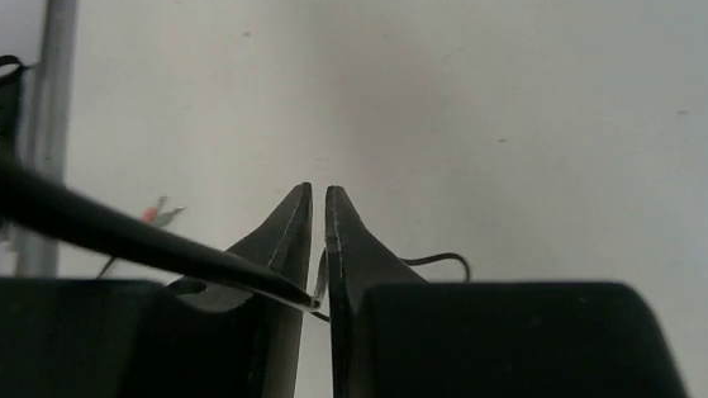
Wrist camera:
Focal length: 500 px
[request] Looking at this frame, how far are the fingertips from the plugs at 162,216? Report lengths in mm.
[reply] Approximately 334 mm.
